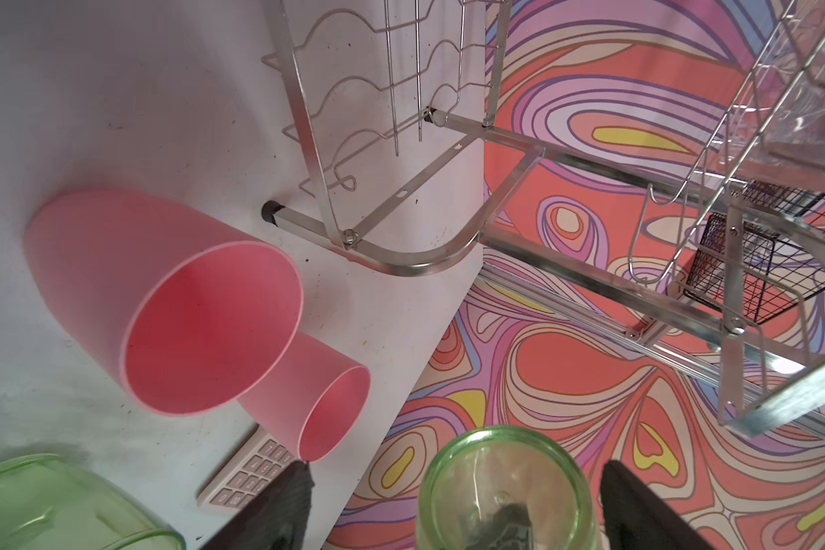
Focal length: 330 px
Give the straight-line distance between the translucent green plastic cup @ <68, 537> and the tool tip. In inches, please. 7.7 in.
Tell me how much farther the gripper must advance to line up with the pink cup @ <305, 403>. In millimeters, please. 118 mm.
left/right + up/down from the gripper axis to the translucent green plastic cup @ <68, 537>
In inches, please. Left 7.0 in; down 3.0 in.
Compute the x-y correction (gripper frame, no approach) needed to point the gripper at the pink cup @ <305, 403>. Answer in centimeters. Left 10.4 cm; down 8.4 cm.
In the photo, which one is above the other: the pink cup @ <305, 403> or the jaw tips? The pink cup @ <305, 403>.
